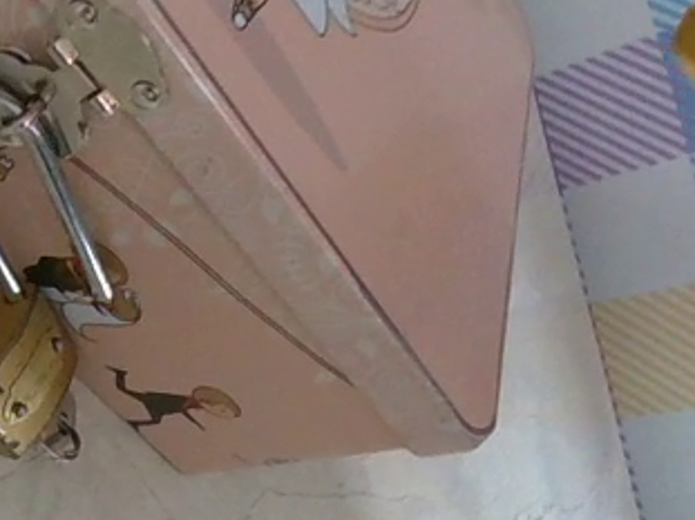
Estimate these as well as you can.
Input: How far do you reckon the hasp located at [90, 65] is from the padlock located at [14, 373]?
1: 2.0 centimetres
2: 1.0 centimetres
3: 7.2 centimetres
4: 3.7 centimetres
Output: 3: 7.2 centimetres
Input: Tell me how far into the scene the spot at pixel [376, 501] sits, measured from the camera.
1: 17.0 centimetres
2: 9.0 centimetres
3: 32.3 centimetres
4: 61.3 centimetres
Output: 3: 32.3 centimetres
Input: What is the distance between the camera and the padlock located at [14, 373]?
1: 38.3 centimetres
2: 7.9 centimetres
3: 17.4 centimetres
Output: 3: 17.4 centimetres
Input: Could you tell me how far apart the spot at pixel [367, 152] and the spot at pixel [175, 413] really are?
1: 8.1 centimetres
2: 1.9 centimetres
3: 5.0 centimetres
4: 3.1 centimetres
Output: 1: 8.1 centimetres
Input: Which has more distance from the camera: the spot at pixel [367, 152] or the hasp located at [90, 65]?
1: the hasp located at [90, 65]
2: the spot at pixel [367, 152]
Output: 2: the spot at pixel [367, 152]
